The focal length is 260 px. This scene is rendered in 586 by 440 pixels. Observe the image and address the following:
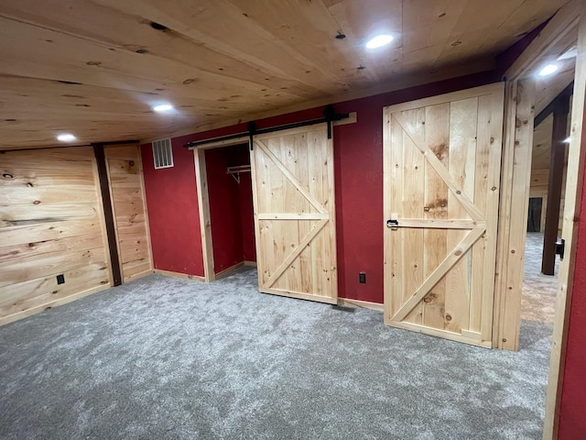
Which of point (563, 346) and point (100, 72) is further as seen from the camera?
point (100, 72)

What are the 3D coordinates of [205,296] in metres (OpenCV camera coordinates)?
(-1.14, 0.99, 3.44)

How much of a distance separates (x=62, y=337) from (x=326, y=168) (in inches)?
125

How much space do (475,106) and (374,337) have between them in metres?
2.03

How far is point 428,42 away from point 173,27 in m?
1.49

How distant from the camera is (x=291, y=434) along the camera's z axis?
149 centimetres

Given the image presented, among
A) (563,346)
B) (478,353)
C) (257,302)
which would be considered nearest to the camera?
(563,346)

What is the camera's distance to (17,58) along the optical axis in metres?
1.25

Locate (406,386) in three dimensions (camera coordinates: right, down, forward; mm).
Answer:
(761, 1119, 1780)

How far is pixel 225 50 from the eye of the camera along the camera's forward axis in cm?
149

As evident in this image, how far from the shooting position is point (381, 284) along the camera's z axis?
281 centimetres

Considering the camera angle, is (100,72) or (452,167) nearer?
(100,72)

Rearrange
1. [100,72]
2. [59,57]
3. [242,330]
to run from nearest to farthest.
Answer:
[59,57]
[100,72]
[242,330]

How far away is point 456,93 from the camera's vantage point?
2014 millimetres

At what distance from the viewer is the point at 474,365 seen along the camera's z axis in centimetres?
194

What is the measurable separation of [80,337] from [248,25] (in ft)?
10.2

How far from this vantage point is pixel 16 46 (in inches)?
45.4

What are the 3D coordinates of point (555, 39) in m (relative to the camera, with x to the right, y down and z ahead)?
(1.35, -0.93, 1.36)

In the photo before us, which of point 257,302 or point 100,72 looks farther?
point 257,302

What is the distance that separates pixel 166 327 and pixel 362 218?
232 centimetres

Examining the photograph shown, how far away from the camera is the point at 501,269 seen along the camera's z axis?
2035 mm

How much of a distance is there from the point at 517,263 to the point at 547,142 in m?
5.45

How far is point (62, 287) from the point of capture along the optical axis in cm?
346
